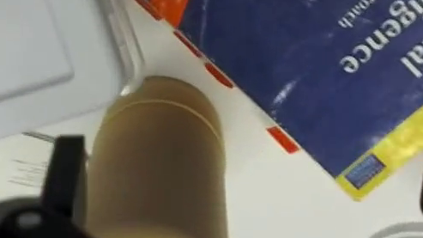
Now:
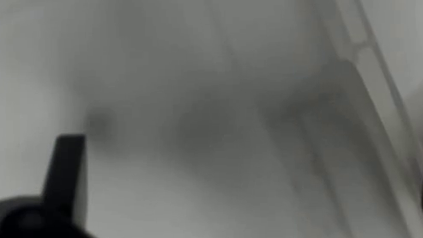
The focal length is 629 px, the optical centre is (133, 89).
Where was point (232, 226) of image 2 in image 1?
out of view
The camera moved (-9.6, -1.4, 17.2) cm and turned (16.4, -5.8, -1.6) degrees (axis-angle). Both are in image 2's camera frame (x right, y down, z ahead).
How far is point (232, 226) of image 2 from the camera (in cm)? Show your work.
Match in image 1: out of view, so can't triangulate
Estimated depth: about 16.9 cm
